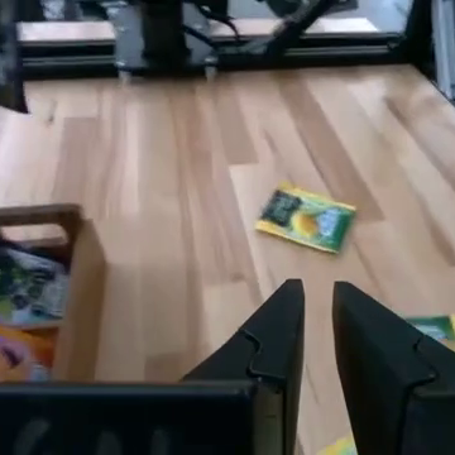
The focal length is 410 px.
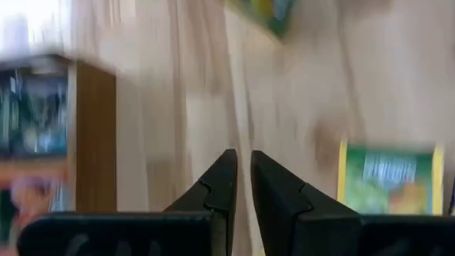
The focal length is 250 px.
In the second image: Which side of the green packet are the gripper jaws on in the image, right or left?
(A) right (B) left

B

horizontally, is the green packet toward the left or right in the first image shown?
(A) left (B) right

B

